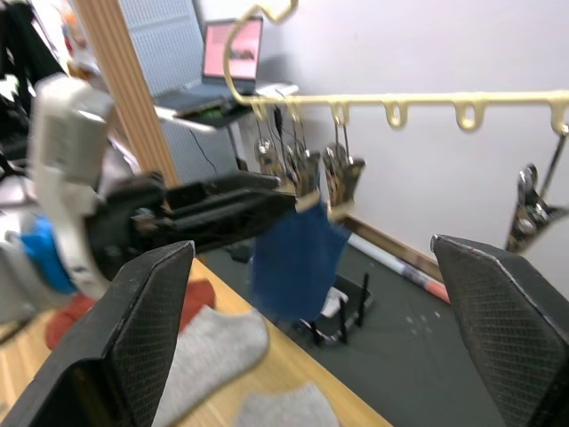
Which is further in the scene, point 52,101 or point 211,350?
point 211,350

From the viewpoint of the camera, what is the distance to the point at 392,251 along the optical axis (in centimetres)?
135.1

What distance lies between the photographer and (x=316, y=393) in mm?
344

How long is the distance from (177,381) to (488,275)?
0.364m

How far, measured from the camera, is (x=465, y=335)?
0.289 ft

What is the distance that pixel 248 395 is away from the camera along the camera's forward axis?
0.352 m

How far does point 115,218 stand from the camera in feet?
0.567

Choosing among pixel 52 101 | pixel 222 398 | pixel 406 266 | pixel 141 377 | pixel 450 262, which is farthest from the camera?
pixel 406 266

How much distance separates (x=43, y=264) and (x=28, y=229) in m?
0.020

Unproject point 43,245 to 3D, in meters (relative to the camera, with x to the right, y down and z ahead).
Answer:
(-0.127, 0.019, 0.181)

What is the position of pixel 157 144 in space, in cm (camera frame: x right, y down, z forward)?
(-18.2, -9.4, 49.7)

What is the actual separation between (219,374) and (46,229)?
9.86 inches

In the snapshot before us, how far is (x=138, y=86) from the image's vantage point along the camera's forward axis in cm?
45.5

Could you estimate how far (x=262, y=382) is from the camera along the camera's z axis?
36.3 cm

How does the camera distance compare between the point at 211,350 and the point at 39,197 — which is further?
the point at 211,350

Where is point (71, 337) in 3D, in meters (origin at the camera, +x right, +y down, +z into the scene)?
(-0.038, 0.023, 0.061)

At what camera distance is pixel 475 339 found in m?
0.082

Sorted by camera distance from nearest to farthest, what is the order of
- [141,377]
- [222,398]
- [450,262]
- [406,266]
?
1. [141,377]
2. [450,262]
3. [222,398]
4. [406,266]

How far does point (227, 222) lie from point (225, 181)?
0.037m

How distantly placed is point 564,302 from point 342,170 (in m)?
0.159

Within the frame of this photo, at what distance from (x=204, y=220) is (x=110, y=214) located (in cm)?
4.6

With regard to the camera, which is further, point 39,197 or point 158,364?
point 39,197

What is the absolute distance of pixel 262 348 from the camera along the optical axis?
15.34 inches
